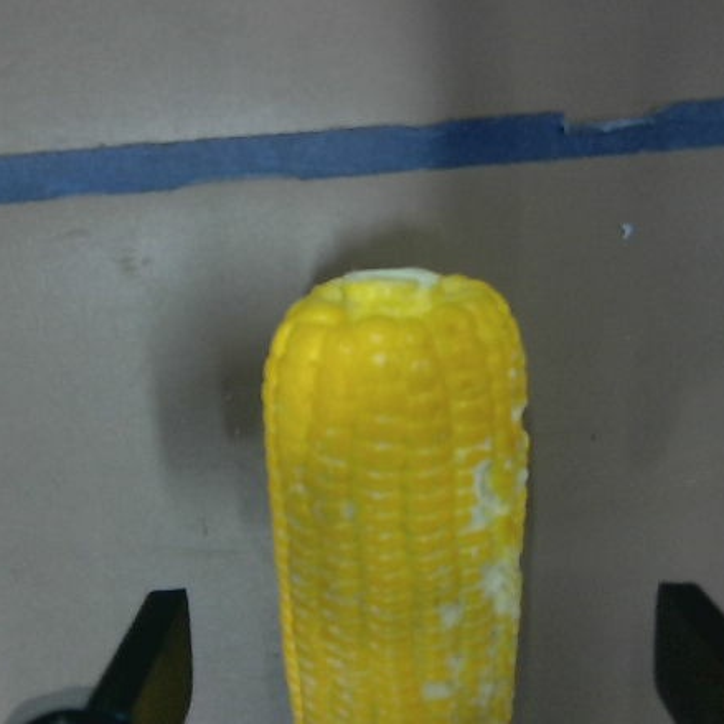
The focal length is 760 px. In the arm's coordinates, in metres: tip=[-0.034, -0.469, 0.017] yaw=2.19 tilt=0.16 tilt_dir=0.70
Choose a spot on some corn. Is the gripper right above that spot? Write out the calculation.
Corn: at (398, 442)
Where the gripper would land: (416, 604)
Error right in the picture ≈ -0.006 m
Error up in the picture ≈ 0.045 m
Picture right, in the arm's axes = (cos(yaw), sin(yaw)) = (cos(2.19), sin(2.19)) = (-0.580, 0.814)
Picture up, in the arm's axes = (-sin(yaw), cos(yaw)) = (-0.814, -0.580)
Move = error right · picture right + error up · picture up = -0.006 · (-0.580, 0.814) + 0.045 · (-0.814, -0.580) = (-0.033, -0.031) m
Target = tip + move = (-0.034, -0.469) + (-0.033, -0.031) = (-0.067, -0.500) m
Length of the move = √((-0.033)² + (-0.031)²) = 0.045 m
Lined up (within 0.02 m)? 0.045 ≥ 0.02, so no
